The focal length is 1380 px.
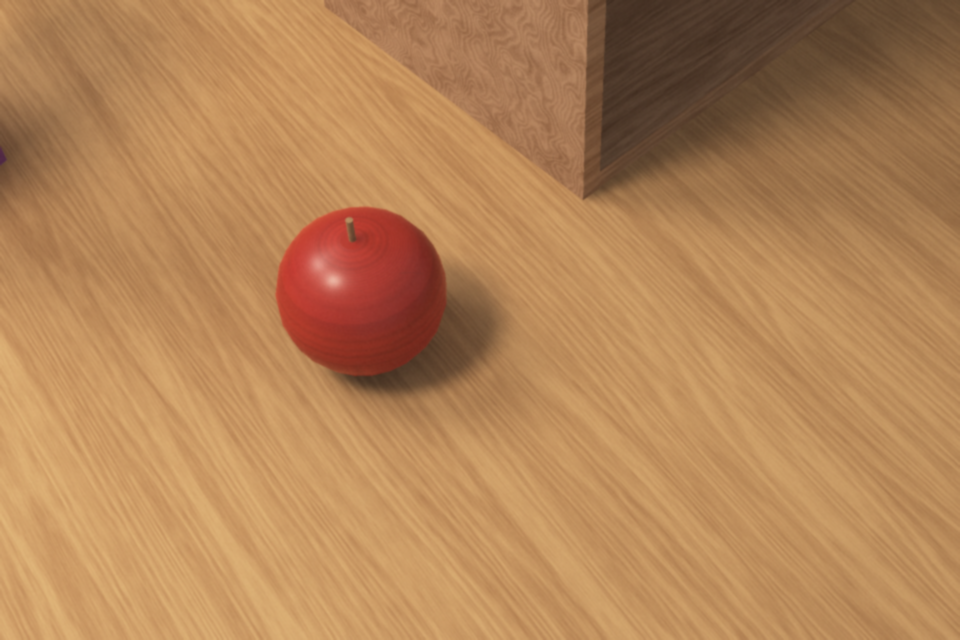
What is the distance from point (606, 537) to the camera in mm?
461

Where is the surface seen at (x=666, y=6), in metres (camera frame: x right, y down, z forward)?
(0.083, -0.139, 0.610)

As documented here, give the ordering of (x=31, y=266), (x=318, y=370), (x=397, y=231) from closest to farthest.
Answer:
(x=397, y=231), (x=318, y=370), (x=31, y=266)

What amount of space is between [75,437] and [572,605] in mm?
189

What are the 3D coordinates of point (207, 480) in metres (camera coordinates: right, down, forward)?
(-0.095, 0.056, 0.482)

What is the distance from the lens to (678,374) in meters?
0.500

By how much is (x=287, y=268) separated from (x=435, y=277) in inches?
2.03

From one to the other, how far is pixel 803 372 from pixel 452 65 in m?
0.194

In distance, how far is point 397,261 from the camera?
1.543 feet

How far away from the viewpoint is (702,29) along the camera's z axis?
0.600 m

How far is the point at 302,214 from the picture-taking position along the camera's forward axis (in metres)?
0.556

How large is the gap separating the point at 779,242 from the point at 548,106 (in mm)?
104

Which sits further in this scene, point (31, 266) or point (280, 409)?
point (31, 266)

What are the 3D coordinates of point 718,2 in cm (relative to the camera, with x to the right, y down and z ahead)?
(10.6, -14.1, 61.0)

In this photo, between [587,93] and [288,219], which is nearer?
[587,93]

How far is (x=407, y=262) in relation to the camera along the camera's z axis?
1.548ft

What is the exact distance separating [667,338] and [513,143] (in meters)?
0.115

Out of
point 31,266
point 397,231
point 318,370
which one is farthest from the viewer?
point 31,266

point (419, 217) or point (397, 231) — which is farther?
point (419, 217)

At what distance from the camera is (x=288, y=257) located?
0.481m

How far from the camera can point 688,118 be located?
576 millimetres

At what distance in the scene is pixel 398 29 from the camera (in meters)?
0.592

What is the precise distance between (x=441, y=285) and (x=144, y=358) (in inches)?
4.69
